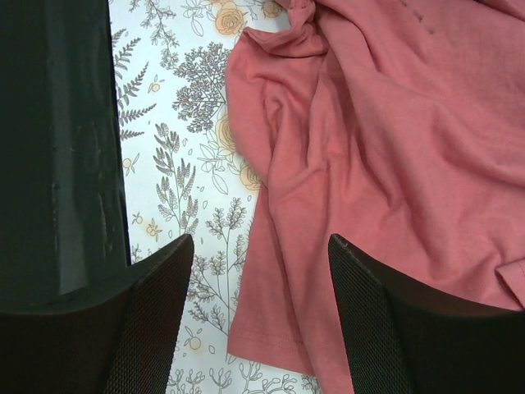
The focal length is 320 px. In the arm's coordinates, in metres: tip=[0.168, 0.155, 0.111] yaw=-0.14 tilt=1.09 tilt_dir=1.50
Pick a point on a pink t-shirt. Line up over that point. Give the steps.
Pink t-shirt: pixel (378, 111)
Where the gripper would land: (277, 253)
Gap right in the picture ~ 0.073 m
Gap up in the picture ~ 0.094 m
Picture right, in the arm's axes = (cos(yaw), sin(yaw)) = (cos(-0.14), sin(-0.14)) = (0.990, -0.140)
Picture up, in the arm's axes = (-sin(yaw), cos(yaw)) = (0.140, 0.990)
Move = gap right * picture right + gap up * picture up = 0.073 * (0.990, -0.140) + 0.094 * (0.140, 0.990) = (0.085, 0.083) m
New position = tip + move = (0.168, 0.155) + (0.085, 0.083) = (0.253, 0.238) m
Length of the move = sqrt(0.085**2 + 0.083**2) = 0.119 m
Lined up already (within 0.02 m)? 0.119 >= 0.02, so no
